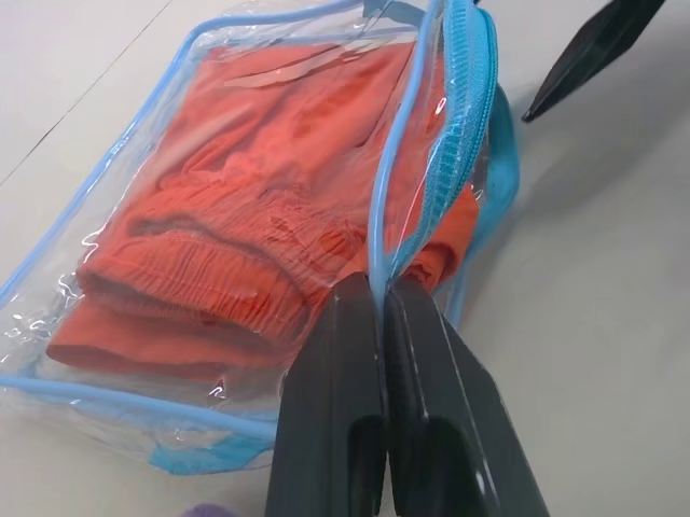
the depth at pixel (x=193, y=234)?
13.6 cm
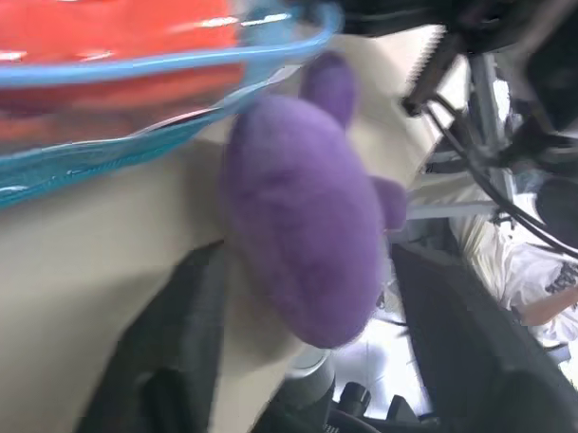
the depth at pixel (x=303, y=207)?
10.8 cm
